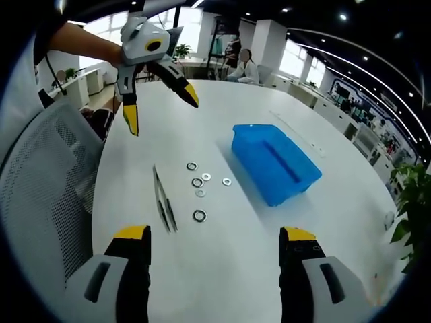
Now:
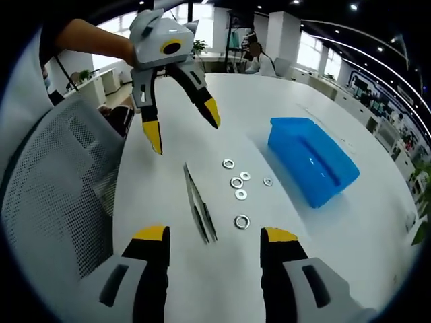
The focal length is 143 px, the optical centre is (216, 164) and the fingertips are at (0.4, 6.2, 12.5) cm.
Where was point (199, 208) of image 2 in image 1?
[163, 203]
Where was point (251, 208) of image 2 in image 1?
[209, 204]
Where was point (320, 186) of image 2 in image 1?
[278, 187]
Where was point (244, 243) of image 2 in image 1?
[202, 234]
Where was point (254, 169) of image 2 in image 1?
[215, 171]
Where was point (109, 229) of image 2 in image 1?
[88, 226]
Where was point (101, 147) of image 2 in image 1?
[83, 148]
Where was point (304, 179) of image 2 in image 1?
[261, 180]
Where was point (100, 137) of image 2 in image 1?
[82, 139]
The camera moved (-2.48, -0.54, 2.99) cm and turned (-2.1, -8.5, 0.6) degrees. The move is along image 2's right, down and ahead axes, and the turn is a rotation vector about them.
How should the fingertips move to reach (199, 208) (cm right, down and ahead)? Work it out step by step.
Match in image 1: (163, 203)
Lens distortion: too large to triangulate
Estimated depth ≈ 17.1 cm
Right of the camera ≈ -2.2 cm
Down from the camera ≈ 5.5 cm
Offset = (right, down, depth) − fingertips = (-2.2, 5.5, 17.1) − (0.4, 6.2, 12.5) = (-2.6, -0.7, 4.6) cm
Between the fingers? no
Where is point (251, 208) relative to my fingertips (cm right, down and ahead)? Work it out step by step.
Match in image 1: (209, 204)
Lens distortion: too large to triangulate
Estimated depth ≈ 17.3 cm
Right of the camera ≈ 4.4 cm
Down from the camera ≈ 5.7 cm
Offset = (right, down, depth) − fingertips = (4.4, 5.7, 17.3) − (0.4, 6.2, 12.5) = (4.0, -0.5, 4.8) cm
Between the fingers? no
